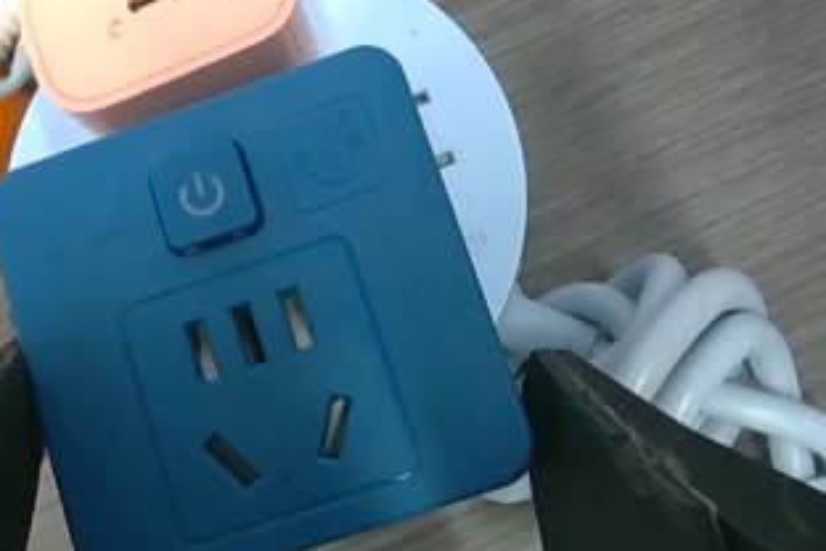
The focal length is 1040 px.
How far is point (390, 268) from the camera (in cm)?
13.1
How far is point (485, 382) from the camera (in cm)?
12.8
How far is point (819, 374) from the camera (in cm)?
20.5
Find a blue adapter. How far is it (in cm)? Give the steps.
Pixel: (255, 327)
Opposite edges: (176, 113), (319, 543)
Apparent span = √((319 − 176)² + (543 − 113)²) = 453 px
Physical span ≈ 5.7 cm
Distance = focal length × physical span ÷ apparent span = 1040 × 5.7 ÷ 453 = 13.1 cm
